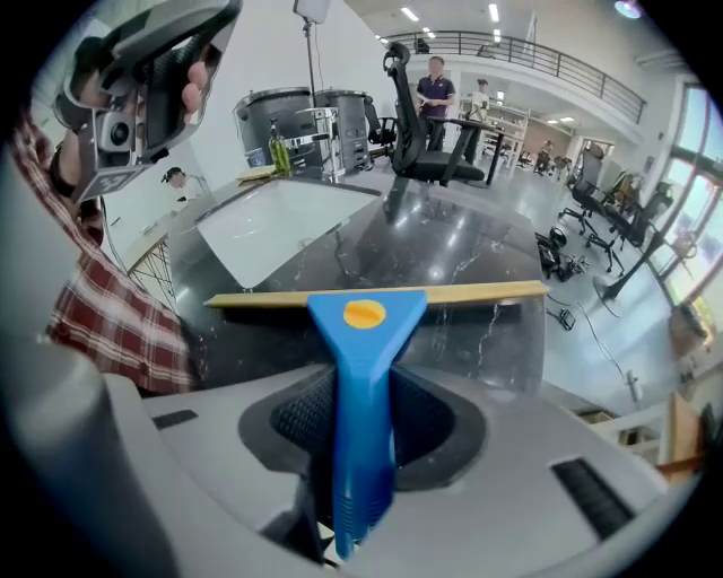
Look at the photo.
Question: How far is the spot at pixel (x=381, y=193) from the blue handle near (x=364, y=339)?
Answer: 31.2 cm

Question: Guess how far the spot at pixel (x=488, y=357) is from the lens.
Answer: 11.8 cm

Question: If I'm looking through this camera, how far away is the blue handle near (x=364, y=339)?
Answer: 10.5 cm

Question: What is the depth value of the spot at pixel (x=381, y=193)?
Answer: 32.3 cm

